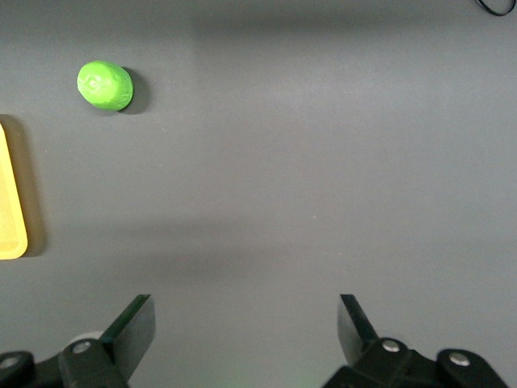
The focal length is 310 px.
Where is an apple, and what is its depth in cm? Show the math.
Position in the image: (106, 85)
Opposite edges: (101, 108), (110, 62)
Size in pixels = √((110 − 101)² + (108 − 62)²) = 47 px
Actual size ≈ 7.2 cm
Depth = focal length × actual size / size in pixels = 310 × 7.2 / 47 = 47.5 cm
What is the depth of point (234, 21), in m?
0.502
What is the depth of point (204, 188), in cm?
56.2
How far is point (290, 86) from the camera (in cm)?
52.2
